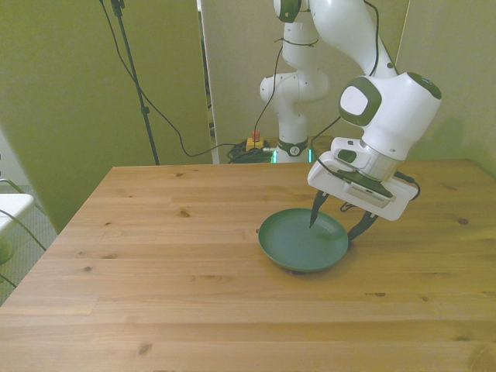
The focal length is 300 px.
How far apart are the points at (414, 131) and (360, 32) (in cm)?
27.8
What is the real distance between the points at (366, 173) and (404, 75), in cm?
17.4
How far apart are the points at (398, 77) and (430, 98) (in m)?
0.06
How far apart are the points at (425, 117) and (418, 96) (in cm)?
3.7
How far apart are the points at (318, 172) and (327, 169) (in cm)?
1.7
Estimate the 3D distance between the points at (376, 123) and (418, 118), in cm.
6.5
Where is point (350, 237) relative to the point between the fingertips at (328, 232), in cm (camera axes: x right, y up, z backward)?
4.3, -0.7, 2.2
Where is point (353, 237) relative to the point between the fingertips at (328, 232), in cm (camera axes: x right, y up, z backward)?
4.9, -0.6, 2.4
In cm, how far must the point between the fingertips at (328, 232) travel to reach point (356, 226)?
6.3
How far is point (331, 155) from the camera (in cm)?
55.7
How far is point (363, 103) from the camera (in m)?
0.53
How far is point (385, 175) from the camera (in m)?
0.54
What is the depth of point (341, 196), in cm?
60.2
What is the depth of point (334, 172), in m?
0.59
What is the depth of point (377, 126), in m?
0.52
